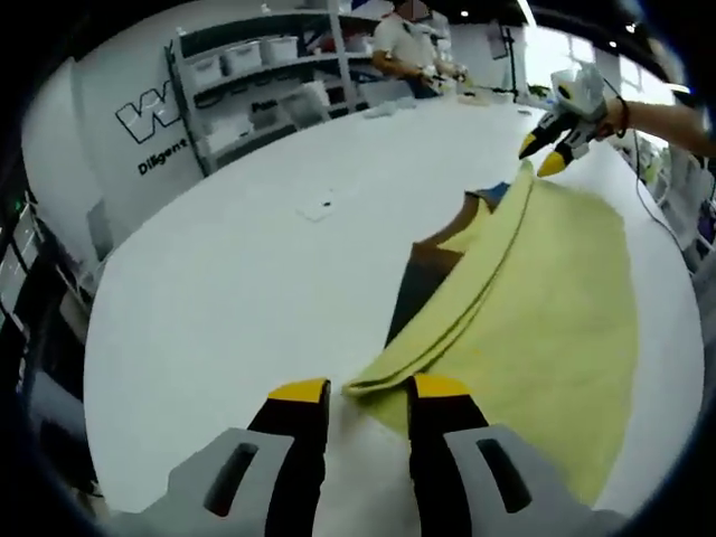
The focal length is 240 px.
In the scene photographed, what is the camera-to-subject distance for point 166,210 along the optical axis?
0.499 m

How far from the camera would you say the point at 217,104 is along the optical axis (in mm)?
1556

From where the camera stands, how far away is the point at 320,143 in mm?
555

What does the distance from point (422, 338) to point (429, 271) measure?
0.063 m

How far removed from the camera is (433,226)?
22.9 cm

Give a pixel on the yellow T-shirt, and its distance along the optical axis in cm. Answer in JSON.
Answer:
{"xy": [526, 303], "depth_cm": 14.1}

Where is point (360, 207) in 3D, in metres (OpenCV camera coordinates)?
(-0.003, -0.072, 0.276)

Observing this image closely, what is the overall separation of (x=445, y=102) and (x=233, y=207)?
1245mm

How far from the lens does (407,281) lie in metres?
0.178

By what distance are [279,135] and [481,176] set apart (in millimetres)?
2420

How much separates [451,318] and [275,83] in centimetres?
285.5

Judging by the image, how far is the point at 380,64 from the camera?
3.579ft

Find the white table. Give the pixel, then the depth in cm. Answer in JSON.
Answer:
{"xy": [224, 257], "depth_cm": 25.3}

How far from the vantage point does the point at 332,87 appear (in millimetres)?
2257

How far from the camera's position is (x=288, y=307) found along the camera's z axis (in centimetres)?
18.5

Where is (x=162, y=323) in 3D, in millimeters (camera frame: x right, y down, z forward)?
(-225, 63, 190)

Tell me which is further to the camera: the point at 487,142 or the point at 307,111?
the point at 307,111

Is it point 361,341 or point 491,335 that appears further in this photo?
point 361,341
